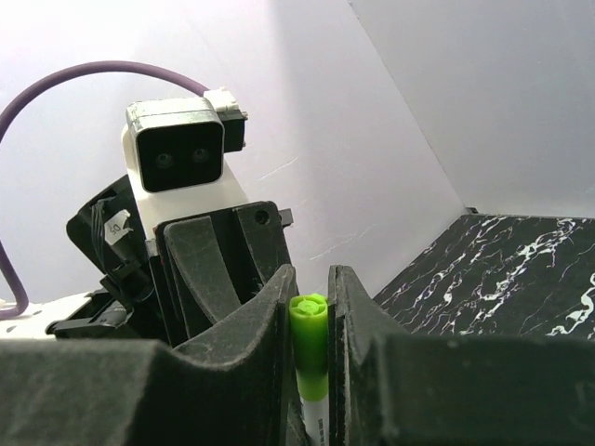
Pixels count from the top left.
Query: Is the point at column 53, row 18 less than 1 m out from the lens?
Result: yes
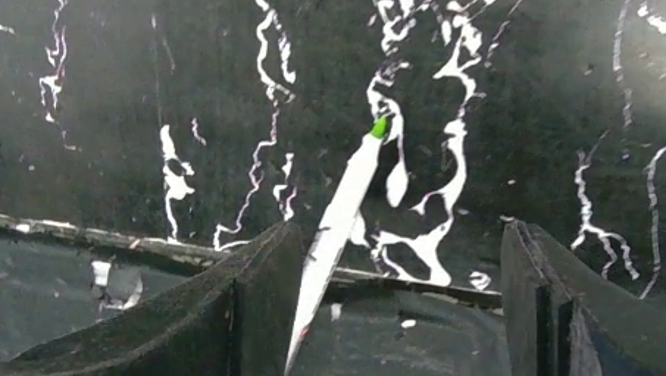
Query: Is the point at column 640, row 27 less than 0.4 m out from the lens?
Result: yes
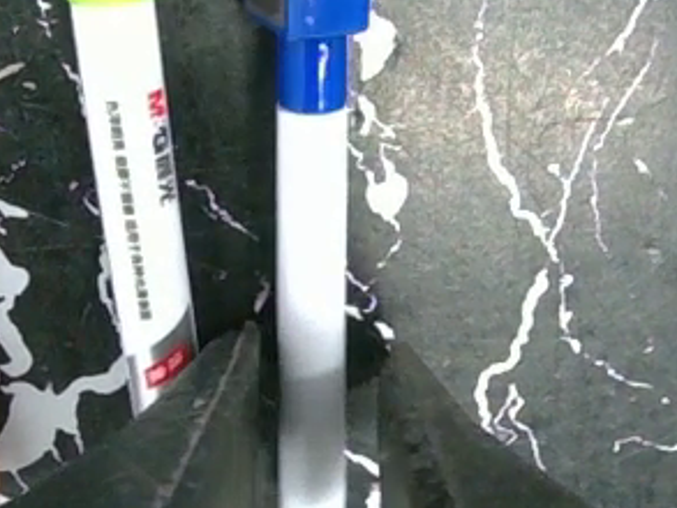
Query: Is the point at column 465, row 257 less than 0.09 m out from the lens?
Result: no
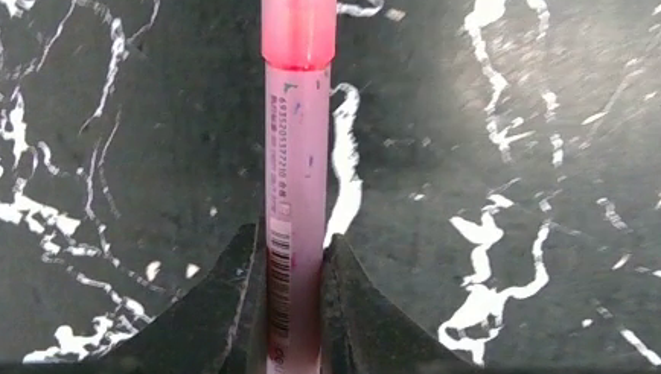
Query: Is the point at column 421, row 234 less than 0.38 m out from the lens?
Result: yes
